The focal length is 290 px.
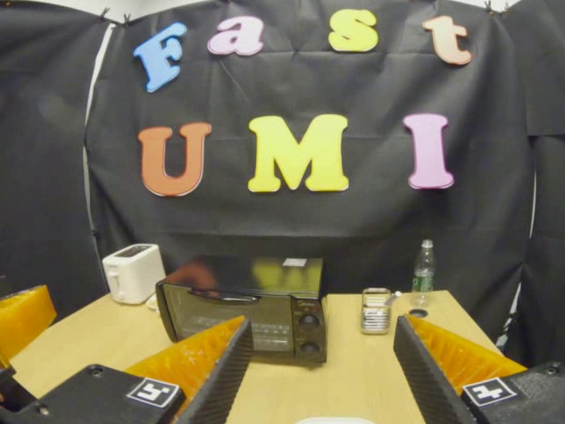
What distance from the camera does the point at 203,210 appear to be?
103.2 centimetres

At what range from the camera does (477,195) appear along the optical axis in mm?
883

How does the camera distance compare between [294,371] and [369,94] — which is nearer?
[294,371]

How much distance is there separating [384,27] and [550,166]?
3.007 feet

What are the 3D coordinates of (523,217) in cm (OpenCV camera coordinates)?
(94.0, 2.6, 82.9)

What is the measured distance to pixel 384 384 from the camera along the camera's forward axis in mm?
440

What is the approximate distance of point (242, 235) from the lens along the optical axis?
1025 mm

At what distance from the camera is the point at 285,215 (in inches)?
40.07

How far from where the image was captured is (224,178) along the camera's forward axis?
101.7cm

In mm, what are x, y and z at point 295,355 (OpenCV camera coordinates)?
(18, 336, 522)

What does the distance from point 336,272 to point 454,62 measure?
1.074 m

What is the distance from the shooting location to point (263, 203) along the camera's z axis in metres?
1.028

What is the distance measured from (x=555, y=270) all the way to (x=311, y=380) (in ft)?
3.020

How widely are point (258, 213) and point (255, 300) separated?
21.64 inches

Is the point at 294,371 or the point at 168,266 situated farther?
the point at 168,266

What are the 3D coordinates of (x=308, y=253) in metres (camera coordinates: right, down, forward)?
(0.090, 0.165, 1.003)

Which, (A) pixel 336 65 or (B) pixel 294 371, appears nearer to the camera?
(B) pixel 294 371

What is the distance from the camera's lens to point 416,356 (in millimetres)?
99

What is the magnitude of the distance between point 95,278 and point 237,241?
60.5cm

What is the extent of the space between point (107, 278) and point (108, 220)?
0.398m

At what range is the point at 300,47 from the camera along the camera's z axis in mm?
942
